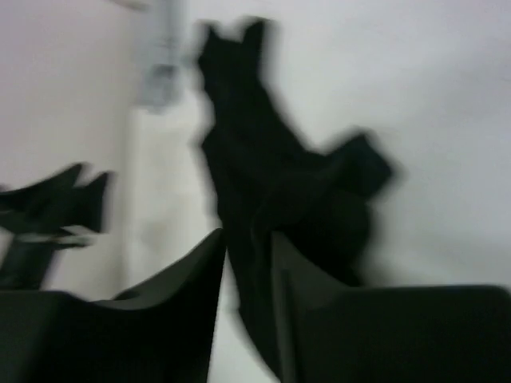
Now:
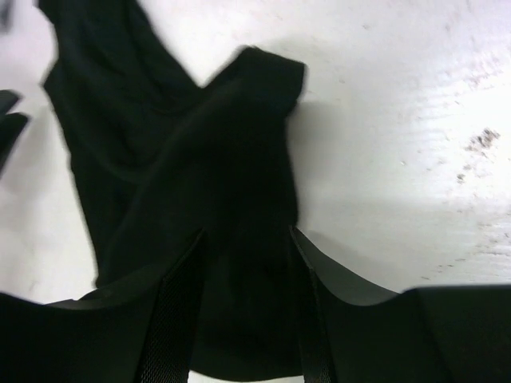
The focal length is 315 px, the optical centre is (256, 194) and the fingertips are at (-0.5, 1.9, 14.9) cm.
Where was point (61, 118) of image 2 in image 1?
[213, 172]
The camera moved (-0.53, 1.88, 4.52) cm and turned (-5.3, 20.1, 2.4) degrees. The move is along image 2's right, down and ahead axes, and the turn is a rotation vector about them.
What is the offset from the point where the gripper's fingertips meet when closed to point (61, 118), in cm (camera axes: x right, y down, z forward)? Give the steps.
Same point in image 1: (213, 172)
Lens distortion: too large to triangulate
Depth by eye ≈ 30.4 cm
Right of the camera ≈ -19.1 cm
Down from the camera ≈ -7.4 cm
Offset = (right, down, depth) − fingertips = (-19.1, -7.4, 30.4) − (-0.5, 1.9, 14.9) = (-18.6, -9.3, 15.5) cm
Between the fingers? no
